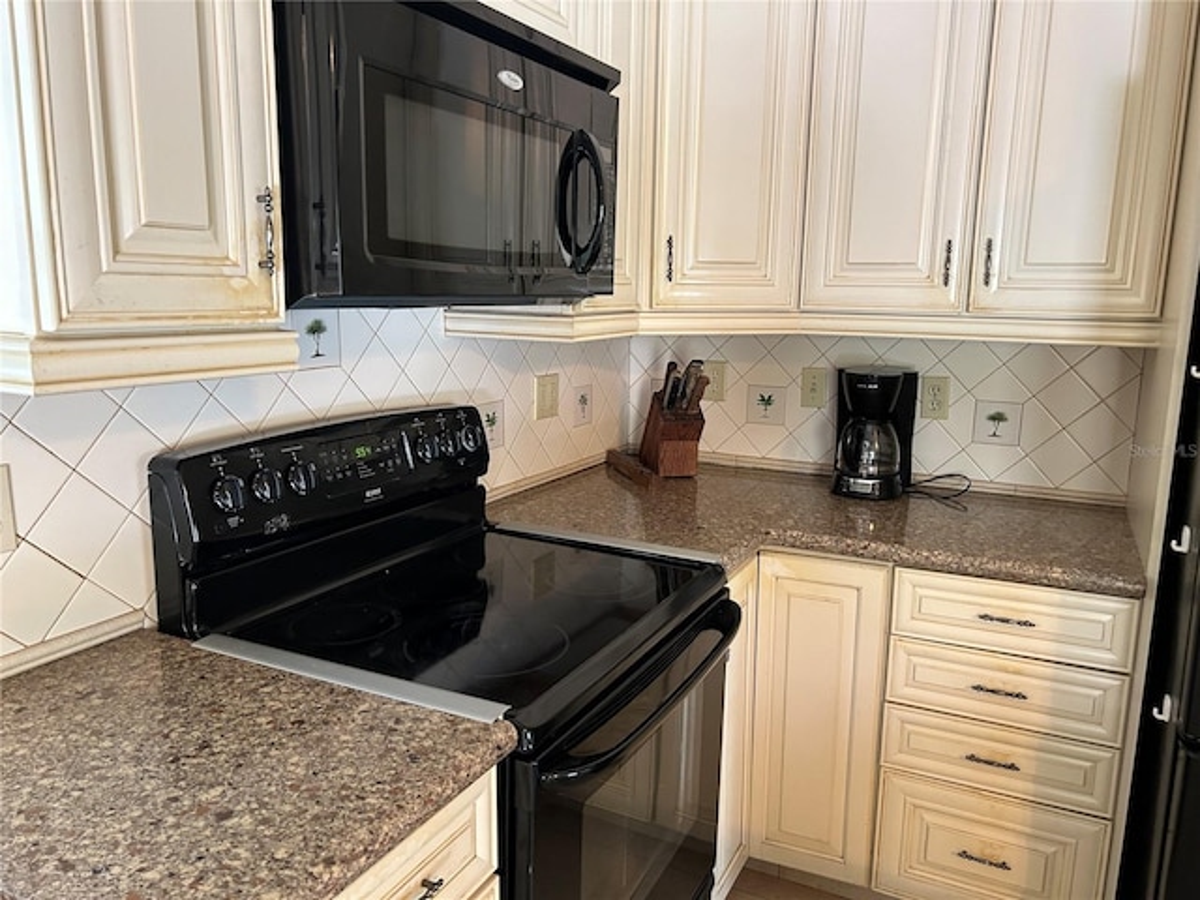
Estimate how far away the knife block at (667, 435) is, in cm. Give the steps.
Opposite edges: (680, 409), (662, 478)
Actual size ~ 18.2 cm
Size in pixels = sqrt((680 - 662)**2 + (478 - 409)**2) = 71 px
Focal length ~ 920 px
Distance = focal length * actual size / size in pixels = 920 * 18.2 / 71 = 235.8 cm
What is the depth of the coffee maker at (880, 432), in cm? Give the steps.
Opposite edges: (878, 366), (872, 499)
Actual size ~ 31.5 cm
Size in pixels = sqrt((878 - 872)**2 + (499 - 366)**2) = 133 px
Distance = focal length * actual size / size in pixels = 920 * 31.5 / 133 = 217.9 cm
